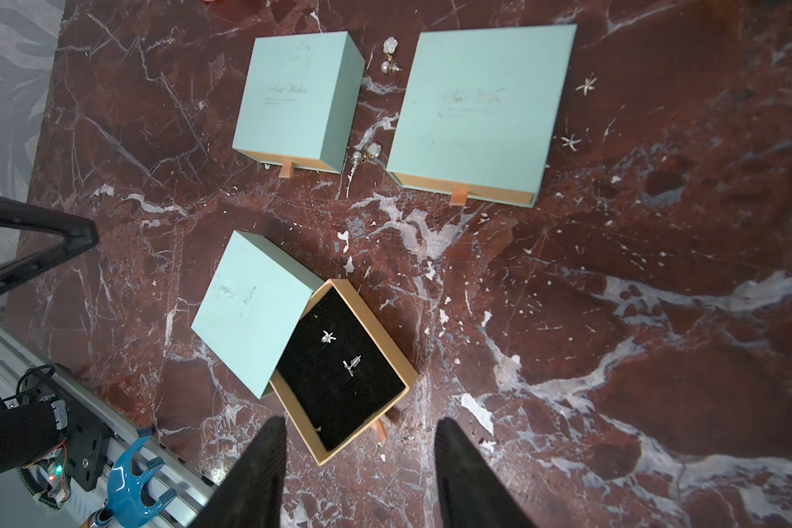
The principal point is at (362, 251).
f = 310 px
how far is the marble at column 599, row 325 from the camera along each axis (x right, y down, z forward)? give three numbers in centimetres.
(14.5, 4.1, 18.6)

